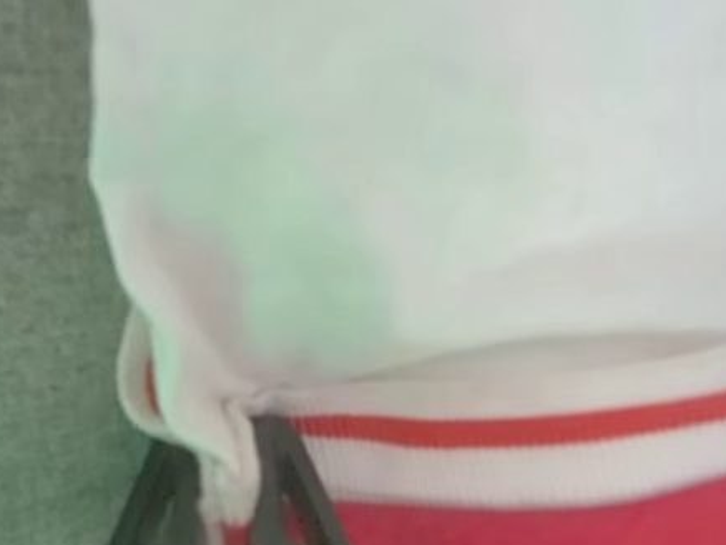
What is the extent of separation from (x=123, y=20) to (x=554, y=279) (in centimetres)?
5.6

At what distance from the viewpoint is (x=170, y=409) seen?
0.282ft

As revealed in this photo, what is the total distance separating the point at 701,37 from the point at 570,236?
0.03m

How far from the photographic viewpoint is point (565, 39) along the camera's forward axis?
0.309 feet

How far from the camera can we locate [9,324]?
7.9 centimetres

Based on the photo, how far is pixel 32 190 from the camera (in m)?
0.08

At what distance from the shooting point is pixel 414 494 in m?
0.10

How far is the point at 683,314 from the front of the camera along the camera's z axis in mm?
110

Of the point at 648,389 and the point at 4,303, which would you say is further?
the point at 648,389

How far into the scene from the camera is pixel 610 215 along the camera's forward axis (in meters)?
0.10

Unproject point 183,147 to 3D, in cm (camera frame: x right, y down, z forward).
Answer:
(-1.8, -1.3, 8.2)

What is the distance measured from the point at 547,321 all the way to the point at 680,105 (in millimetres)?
28

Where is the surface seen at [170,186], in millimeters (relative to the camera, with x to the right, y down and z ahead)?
(-20, -9, 82)

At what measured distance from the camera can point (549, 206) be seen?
0.320ft

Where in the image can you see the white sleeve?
[673, 63]

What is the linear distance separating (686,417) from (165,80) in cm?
8.1
